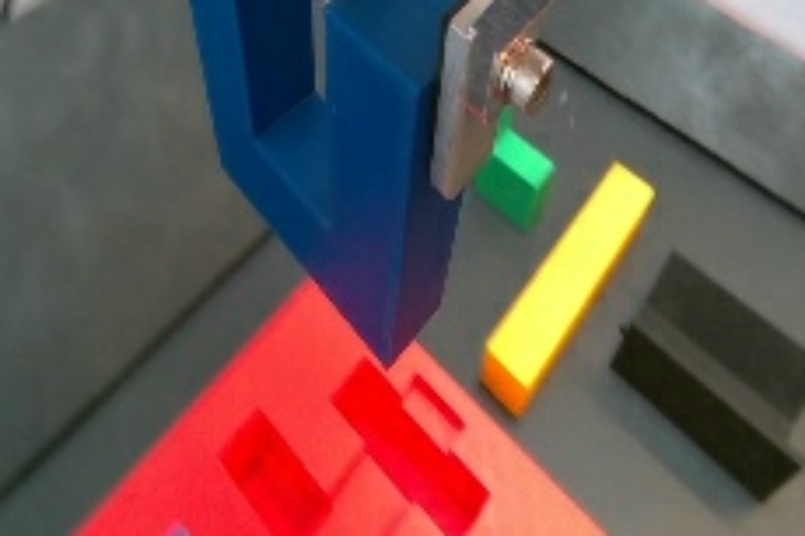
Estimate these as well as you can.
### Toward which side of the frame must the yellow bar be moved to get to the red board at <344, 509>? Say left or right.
Left.

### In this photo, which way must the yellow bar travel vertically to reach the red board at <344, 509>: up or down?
Down.

